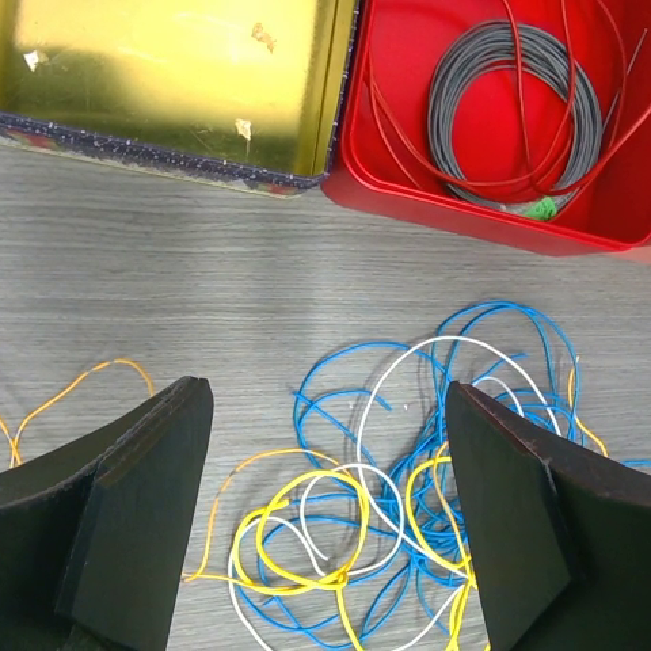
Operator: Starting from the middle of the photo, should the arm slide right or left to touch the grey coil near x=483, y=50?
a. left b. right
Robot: b
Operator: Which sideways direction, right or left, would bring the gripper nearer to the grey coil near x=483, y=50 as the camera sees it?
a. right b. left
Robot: a
